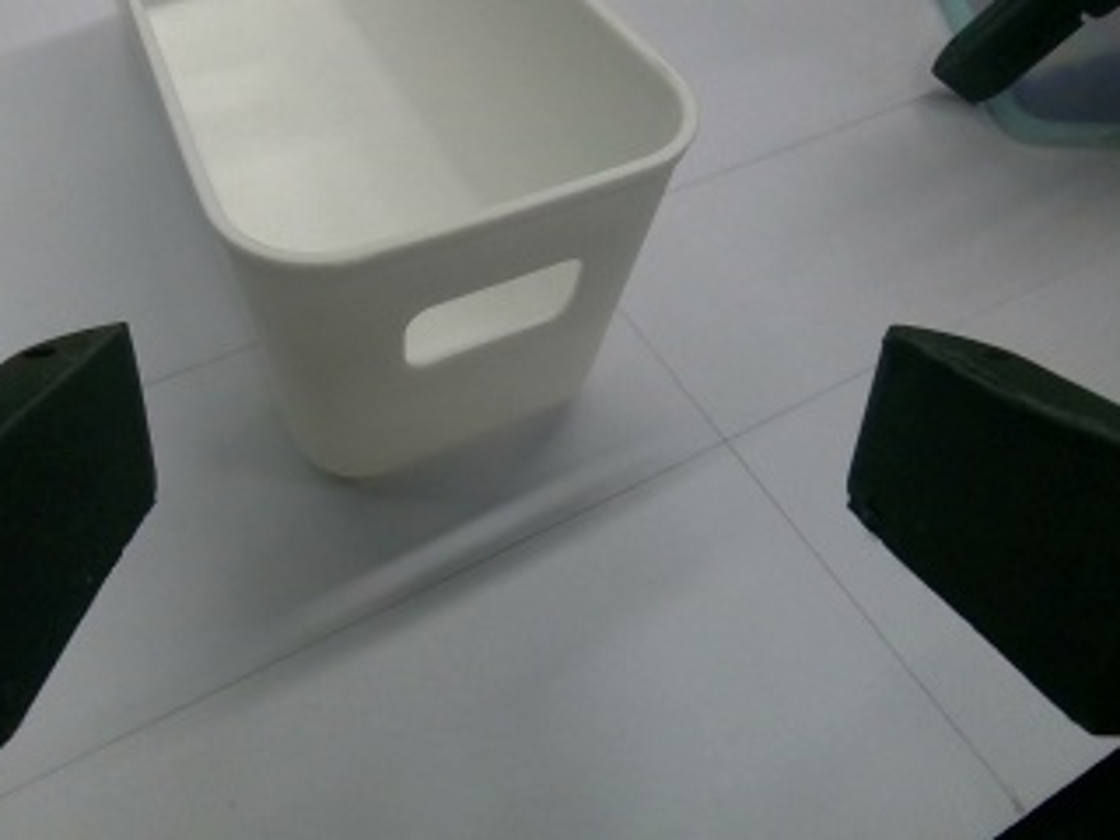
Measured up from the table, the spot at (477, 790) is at 0 millimetres.
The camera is 189 millimetres above the table.
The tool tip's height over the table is 100 millimetres.
